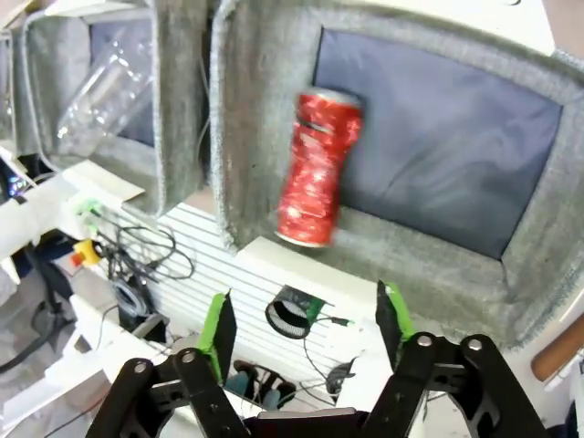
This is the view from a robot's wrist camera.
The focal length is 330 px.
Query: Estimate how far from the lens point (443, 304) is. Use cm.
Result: 26.6 cm
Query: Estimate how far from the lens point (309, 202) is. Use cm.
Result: 27.7 cm
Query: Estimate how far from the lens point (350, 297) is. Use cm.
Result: 26.0 cm
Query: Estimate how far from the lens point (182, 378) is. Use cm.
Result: 9.2 cm
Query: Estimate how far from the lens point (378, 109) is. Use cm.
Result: 26.3 cm
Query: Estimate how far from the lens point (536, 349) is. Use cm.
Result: 115.8 cm
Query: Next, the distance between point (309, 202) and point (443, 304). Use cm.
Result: 14.8 cm
